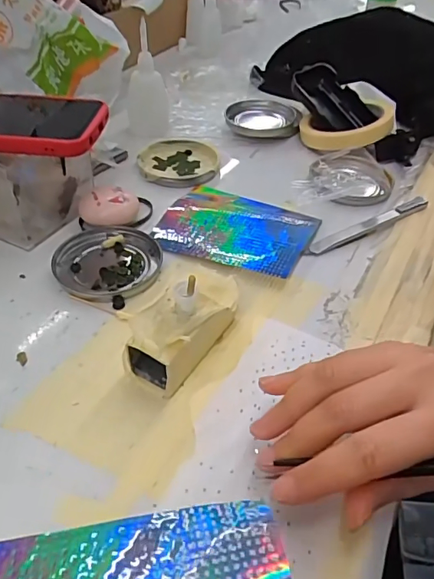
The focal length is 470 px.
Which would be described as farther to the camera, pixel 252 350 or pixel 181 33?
pixel 181 33

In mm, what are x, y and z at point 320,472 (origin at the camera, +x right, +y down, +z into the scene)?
(45, 80, 207)

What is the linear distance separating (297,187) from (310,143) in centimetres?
9.8

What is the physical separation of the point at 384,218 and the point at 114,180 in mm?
263

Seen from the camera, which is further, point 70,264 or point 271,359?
point 70,264

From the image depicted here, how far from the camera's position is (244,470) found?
24.4 centimetres

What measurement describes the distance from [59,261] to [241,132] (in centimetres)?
26.4

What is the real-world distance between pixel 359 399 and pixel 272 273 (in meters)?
0.15

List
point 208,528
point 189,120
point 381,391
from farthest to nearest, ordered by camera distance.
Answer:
point 189,120 > point 381,391 > point 208,528

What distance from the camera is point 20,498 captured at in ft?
0.75

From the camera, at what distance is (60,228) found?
1.295ft

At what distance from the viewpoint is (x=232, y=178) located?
1.635 feet

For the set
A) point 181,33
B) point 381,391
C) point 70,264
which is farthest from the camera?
point 181,33

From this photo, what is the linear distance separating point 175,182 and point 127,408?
0.801 feet

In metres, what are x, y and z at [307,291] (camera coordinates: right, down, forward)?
(0.067, 0.001, 0.348)

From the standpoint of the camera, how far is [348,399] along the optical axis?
0.22 m

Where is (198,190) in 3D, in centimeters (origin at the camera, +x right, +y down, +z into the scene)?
(-1.8, -9.3, 44.7)

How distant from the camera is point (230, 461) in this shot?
0.25 m

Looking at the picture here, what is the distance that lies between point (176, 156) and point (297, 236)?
183 millimetres

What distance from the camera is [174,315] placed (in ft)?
0.92

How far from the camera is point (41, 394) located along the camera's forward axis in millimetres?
274

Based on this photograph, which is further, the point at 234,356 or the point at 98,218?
the point at 98,218

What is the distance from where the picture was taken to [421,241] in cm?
38.9
